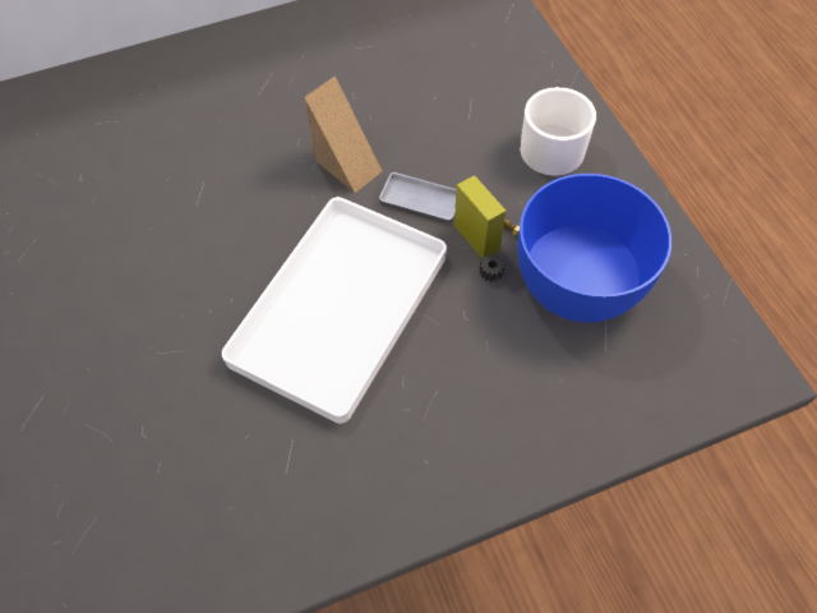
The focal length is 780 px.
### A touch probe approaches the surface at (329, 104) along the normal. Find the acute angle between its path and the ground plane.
About 33°

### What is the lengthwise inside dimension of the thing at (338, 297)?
About 10.0in

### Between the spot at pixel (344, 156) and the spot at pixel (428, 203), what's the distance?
About 4.9in

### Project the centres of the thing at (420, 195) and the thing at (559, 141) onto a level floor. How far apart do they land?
About 7.8in

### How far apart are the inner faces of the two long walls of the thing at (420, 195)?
About 1.8in

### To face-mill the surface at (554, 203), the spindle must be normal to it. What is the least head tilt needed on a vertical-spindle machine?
About 83°

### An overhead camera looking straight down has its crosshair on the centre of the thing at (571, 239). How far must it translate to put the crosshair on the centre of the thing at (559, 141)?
About 7.8in

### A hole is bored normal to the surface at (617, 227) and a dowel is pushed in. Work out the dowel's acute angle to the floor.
About 20°

